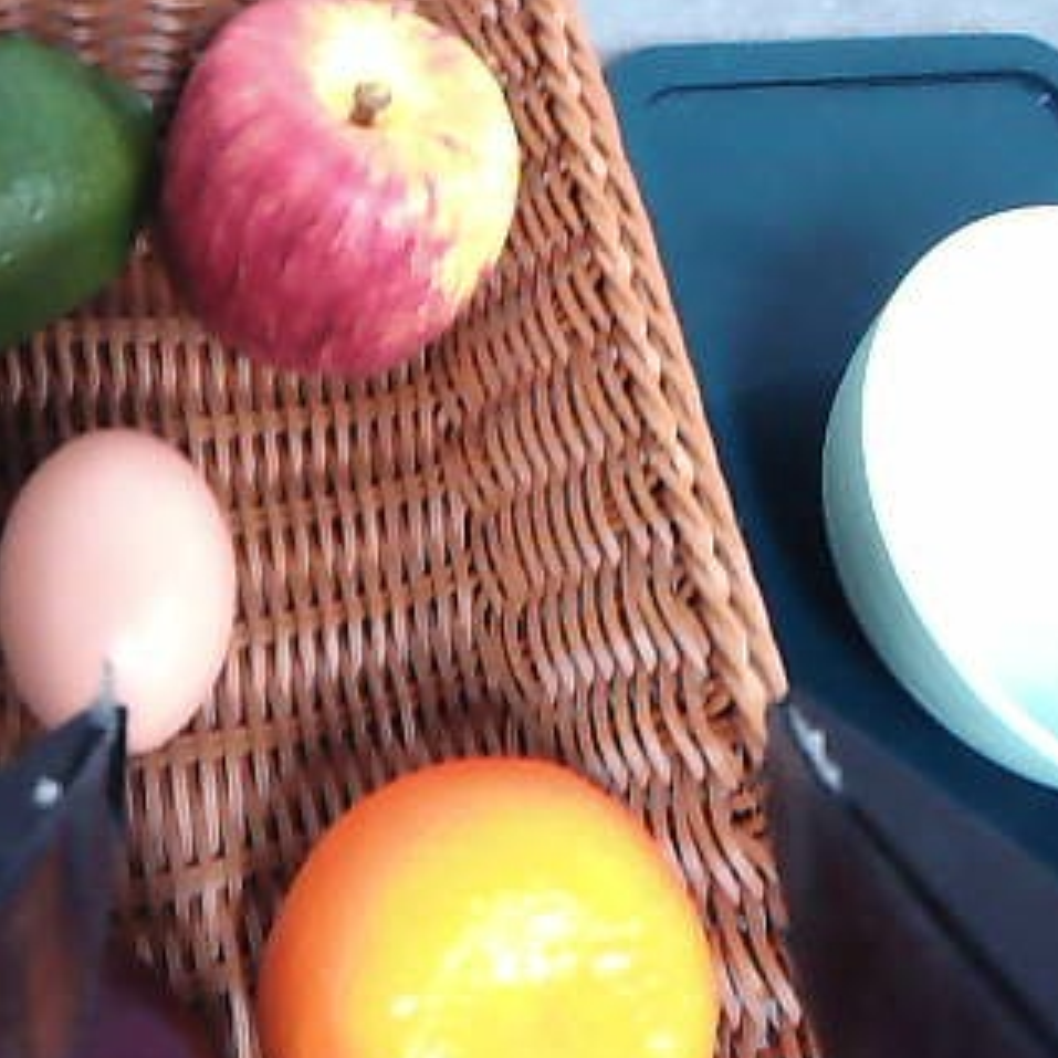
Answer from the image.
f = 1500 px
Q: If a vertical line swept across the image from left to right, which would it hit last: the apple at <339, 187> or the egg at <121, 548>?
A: The apple
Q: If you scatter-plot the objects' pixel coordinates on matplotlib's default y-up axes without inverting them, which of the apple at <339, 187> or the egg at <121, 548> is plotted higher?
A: The egg
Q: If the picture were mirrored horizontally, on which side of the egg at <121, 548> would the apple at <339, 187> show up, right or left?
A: Left
